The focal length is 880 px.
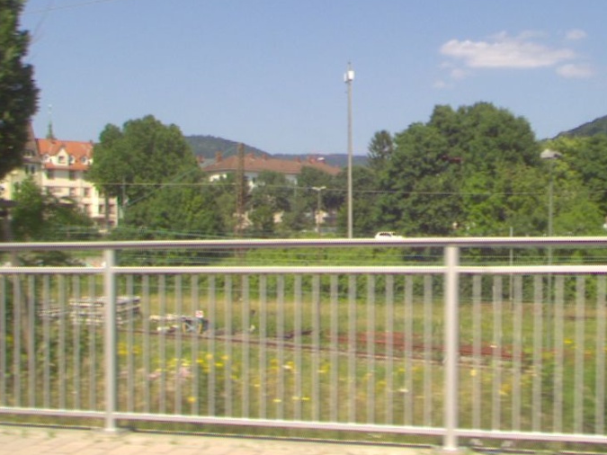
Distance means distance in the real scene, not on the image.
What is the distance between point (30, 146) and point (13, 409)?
9.30 ft

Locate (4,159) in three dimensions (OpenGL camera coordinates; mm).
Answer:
(-2927, 639, -9003)

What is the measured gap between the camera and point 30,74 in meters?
9.34

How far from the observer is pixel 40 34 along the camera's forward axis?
8.88 m

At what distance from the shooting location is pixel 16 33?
8.93 m

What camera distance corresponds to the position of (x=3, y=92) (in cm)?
884

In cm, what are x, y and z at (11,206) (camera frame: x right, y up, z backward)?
(-296, 20, -932)

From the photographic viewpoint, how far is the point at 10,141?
353 inches

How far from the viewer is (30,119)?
31.2 feet

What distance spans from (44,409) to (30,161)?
2773 millimetres

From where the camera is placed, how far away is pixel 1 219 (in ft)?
33.0

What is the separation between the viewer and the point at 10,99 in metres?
8.92

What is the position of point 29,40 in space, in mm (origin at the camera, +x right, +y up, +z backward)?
(-2706, 1790, -9095)

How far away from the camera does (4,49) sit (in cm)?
886
